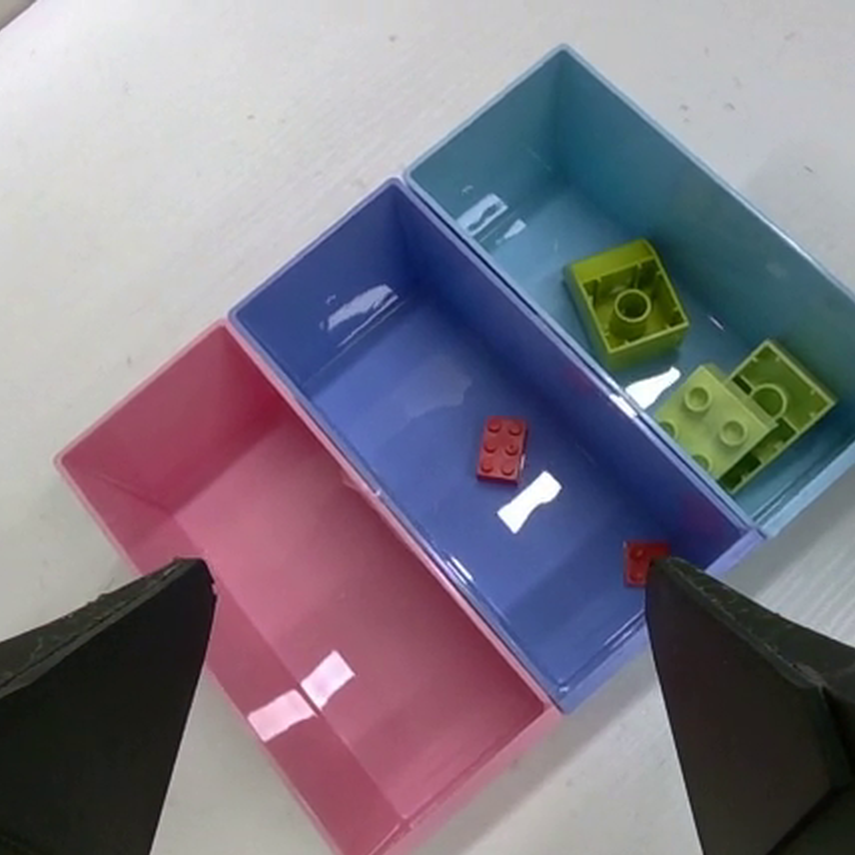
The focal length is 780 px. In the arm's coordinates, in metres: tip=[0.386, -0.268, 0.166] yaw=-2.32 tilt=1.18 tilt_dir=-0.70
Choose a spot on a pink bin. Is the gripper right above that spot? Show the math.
Pink bin: at (388, 704)
Where the gripper would land: (472, 625)
Offset right in the picture ≈ -0.040 m
Offset up in the picture ≈ -0.020 m
Picture right, in the arm's axes = (cos(yaw), sin(yaw)) = (cos(-2.32), sin(-2.32)) = (-0.681, -0.732)
Picture up, in the arm's axes = (-sin(yaw), cos(yaw)) = (0.732, -0.681)
Move = offset right * picture right + offset up * picture up = -0.040 * (-0.681, -0.732) + (-0.020) * (0.732, -0.681) = (0.013, 0.043) m
New position = tip + move = (0.386, -0.268) + (0.013, 0.043) = (0.399, -0.225) m
Distance to move = sqrt(0.013^2 + 0.043^2) = 0.045 m
Lined up (within 0.02 m)? 0.045 >= 0.02, so no
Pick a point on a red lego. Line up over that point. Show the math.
Red lego: at (502, 448)
Where the gripper would land: (472, 625)
Offset right in the picture ≈ 0.005 m
Offset up in the picture ≈ 0.072 m
Picture right, in the arm's axes = (cos(yaw), sin(yaw)) = (cos(-2.32), sin(-2.32)) = (-0.681, -0.732)
Picture up, in the arm's axes = (-sin(yaw), cos(yaw)) = (0.732, -0.681)
Move = offset right * picture right + offset up * picture up = 0.005 * (-0.681, -0.732) + 0.072 * (0.732, -0.681) = (0.049, -0.053) m
New position = tip + move = (0.386, -0.268) + (0.049, -0.053) = (0.435, -0.321) m
Distance to move = sqrt(0.049^2 + (-0.053)^2) = 0.072 m
Already lined up (within 0.02 m)? 0.072 >= 0.02, so no
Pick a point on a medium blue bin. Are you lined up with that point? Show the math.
Medium blue bin: at (560, 174)
Where the gripper would land: (472, 625)
Offset right in the picture ≈ 0.033 m
Offset up in the picture ≈ 0.188 m
Picture right, in the arm's axes = (cos(yaw), sin(yaw)) = (cos(-2.32), sin(-2.32)) = (-0.681, -0.732)
Picture up, in the arm's axes = (-sin(yaw), cos(yaw)) = (0.732, -0.681)
Move = offset right * picture right + offset up * picture up = 0.033 * (-0.681, -0.732) + 0.188 * (0.732, -0.681) = (0.115, -0.152) m
New position = tip + move = (0.386, -0.268) + (0.115, -0.152) = (0.501, -0.420) m
Distance to move = sqrt(0.115^2 + (-0.152)^2) = 0.191 m
Lined up (within 0.02 m)? 0.191 >= 0.02, so no
